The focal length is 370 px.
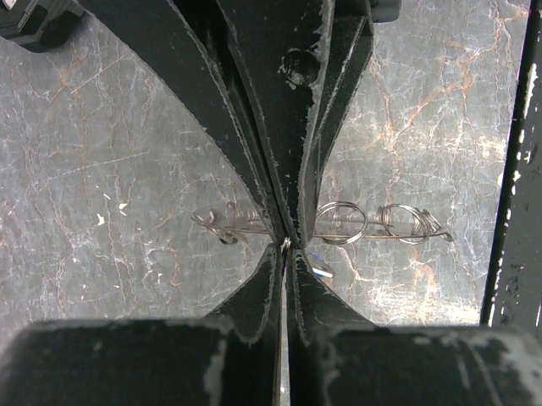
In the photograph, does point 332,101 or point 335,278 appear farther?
point 335,278

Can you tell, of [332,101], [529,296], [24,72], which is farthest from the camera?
[24,72]

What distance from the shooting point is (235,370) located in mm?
41

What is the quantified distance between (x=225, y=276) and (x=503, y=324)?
0.244m

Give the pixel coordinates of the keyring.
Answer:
(362, 231)

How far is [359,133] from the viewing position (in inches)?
12.38

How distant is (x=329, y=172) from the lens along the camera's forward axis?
31.9 cm

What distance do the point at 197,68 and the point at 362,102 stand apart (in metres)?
0.260

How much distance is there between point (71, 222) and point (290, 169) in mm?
316

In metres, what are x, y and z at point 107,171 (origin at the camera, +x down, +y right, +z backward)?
(-0.029, -0.151, -0.345)

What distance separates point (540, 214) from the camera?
29.5 cm

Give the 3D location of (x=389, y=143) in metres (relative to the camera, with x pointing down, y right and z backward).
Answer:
(-0.052, 0.102, -0.311)

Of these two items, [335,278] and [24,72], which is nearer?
[335,278]

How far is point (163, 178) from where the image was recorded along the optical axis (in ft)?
1.111

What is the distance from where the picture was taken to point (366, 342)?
0.032 m

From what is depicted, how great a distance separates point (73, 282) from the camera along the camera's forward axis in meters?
0.352

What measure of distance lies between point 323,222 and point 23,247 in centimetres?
28.6

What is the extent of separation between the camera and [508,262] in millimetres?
300
